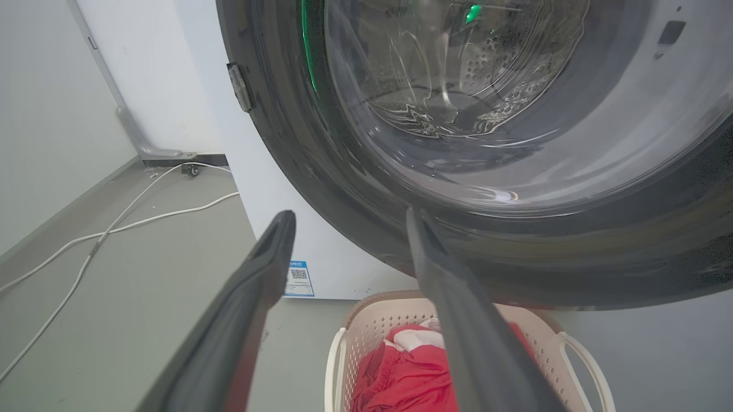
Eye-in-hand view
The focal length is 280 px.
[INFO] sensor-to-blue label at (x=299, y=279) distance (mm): 522
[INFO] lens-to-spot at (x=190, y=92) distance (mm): 927
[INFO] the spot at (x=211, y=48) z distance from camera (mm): 288
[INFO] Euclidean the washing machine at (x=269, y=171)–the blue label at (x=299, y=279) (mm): 236
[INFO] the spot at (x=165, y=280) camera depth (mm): 664
